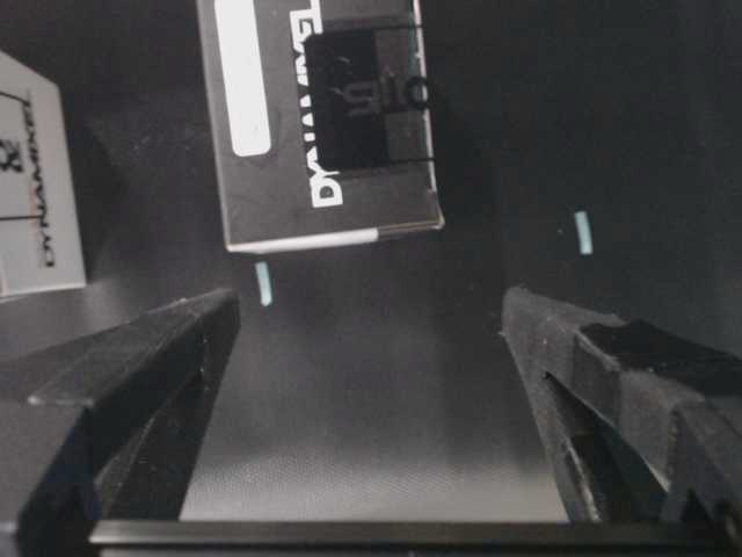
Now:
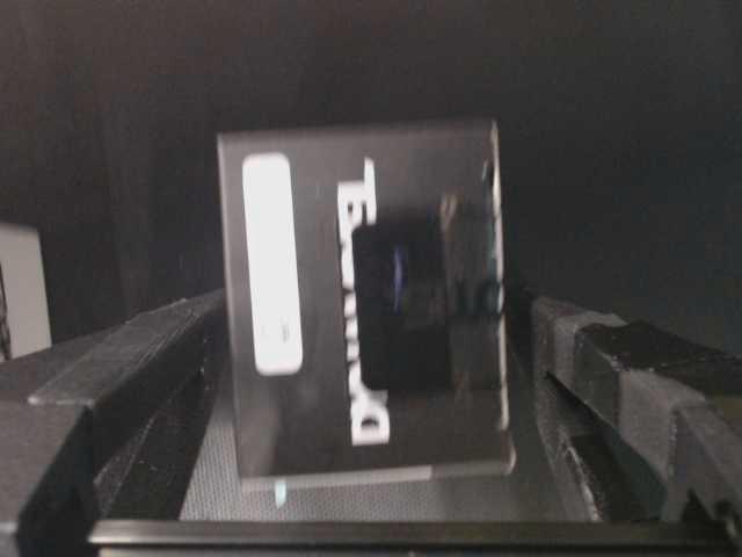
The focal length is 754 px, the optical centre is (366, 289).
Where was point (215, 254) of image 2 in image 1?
[202, 104]
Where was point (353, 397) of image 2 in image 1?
[311, 172]
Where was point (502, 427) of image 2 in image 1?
[431, 191]
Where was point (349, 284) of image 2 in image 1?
[303, 85]
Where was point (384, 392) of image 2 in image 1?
[336, 169]
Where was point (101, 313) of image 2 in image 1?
[108, 156]
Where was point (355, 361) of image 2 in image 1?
[312, 144]
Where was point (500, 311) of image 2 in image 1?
[424, 101]
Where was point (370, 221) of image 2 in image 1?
[317, 34]
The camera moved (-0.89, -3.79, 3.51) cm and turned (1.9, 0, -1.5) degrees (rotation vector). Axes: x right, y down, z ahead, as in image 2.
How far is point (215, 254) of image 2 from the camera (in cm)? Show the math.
Match in image 1: (202, 104)
Lens distortion: small
Corrected for the turn = (202, 104) rotated by (-1.9, 0, 1.5) degrees = (208, 126)
Parallax in y = 126 - 254 = -128 px
Pixels from centre = 126 - 289 = -163 px
Depth = (focal length * move down - pixels from centre * move ahead) / parallax = (754 * (-3.79) - (-163) * 3.51) / (-128) = (-2857.66 - (-572.13)) / (-128) = -2285.53 / (-128) = 17.9 cm
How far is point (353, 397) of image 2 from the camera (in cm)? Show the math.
Match in image 1: (311, 172)
Lens distortion: small
Corrected for the turn = (311, 172) rotated by (-1.9, 0, 1.5) degrees = (314, 196)
Parallax in y = 196 - 397 = -201 px
Pixels from centre = 196 - 289 = -93 px
Depth = (focal length * move down - pixels from centre * move ahead) / parallax = (754 * (-3.79) - (-93) * 3.51) / (-201) = (-2857.66 - (-326.43)) / (-201) = -2531.23 / (-201) = 12.6 cm
